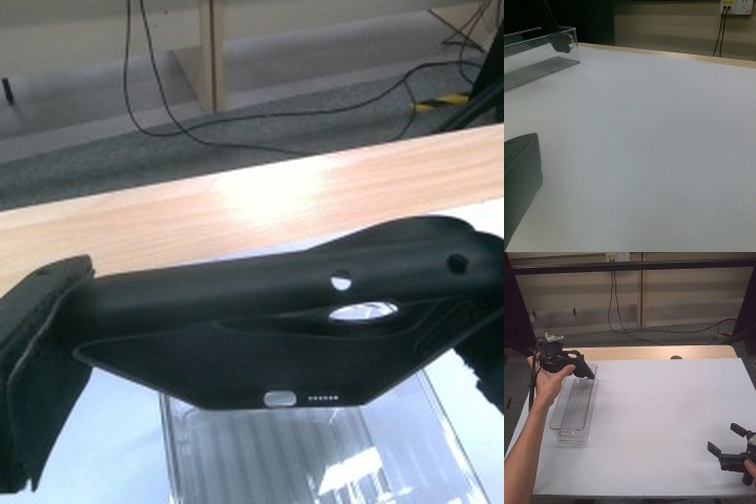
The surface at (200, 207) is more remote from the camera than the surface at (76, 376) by 0.271 metres.
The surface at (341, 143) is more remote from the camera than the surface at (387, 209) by 1.150 metres.
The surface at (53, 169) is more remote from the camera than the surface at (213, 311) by 1.322 metres.
